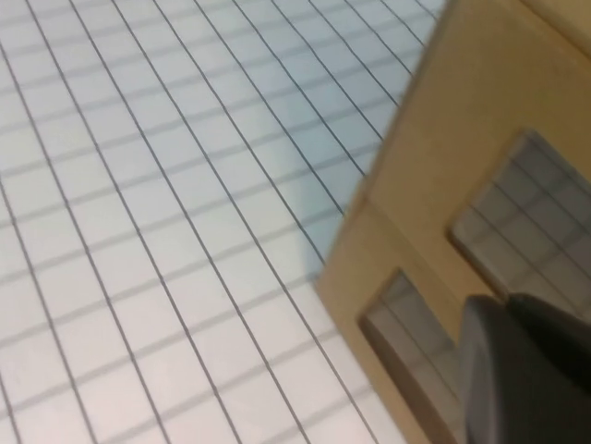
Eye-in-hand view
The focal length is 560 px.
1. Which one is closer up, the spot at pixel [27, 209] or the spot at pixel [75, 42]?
spot at pixel [27, 209]
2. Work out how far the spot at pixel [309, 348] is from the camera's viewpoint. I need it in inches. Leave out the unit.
16.0
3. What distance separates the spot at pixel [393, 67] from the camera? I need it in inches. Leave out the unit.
23.7
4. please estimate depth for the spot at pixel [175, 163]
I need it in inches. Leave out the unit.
19.5
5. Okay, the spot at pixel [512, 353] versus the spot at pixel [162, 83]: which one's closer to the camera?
spot at pixel [512, 353]
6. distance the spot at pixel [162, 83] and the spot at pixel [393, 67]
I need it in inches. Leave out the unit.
9.6
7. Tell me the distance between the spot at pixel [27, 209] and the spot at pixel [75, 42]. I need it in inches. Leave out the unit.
8.4
